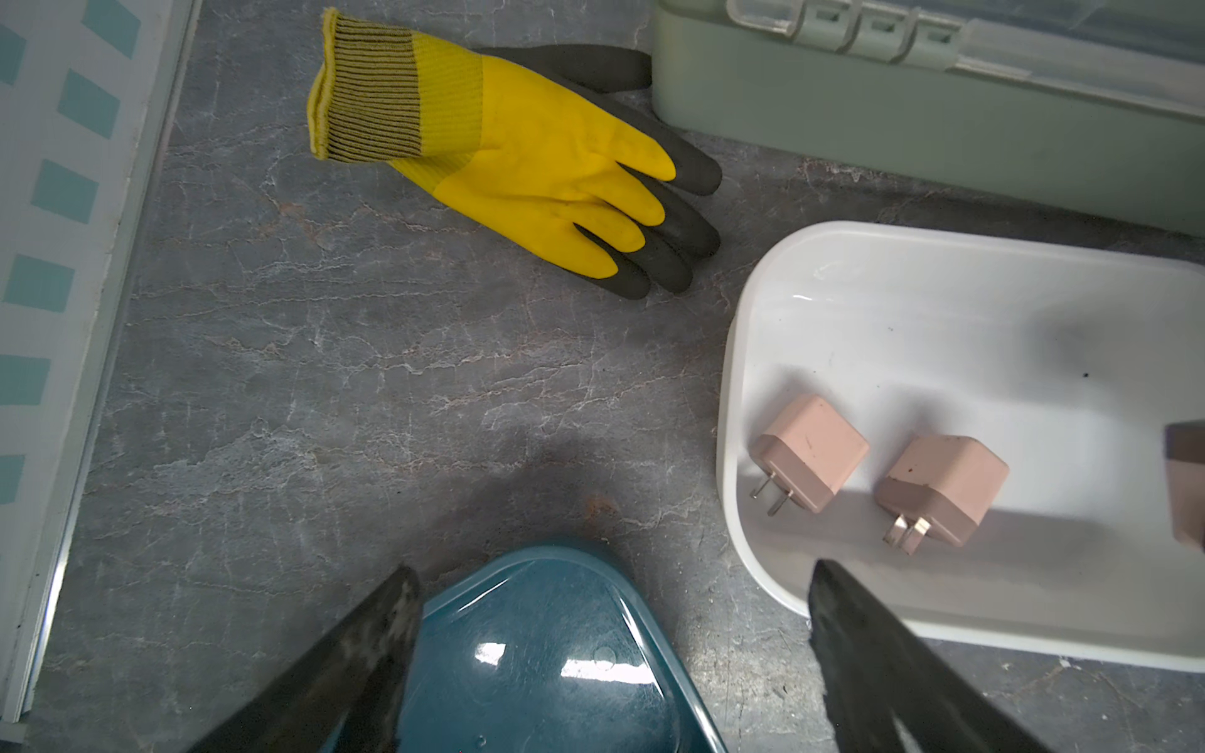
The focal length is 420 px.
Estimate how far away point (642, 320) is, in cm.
25.3
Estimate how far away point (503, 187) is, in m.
0.244
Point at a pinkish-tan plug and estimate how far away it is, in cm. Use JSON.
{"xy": [943, 482], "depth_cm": 20.1}
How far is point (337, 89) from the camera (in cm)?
22.4
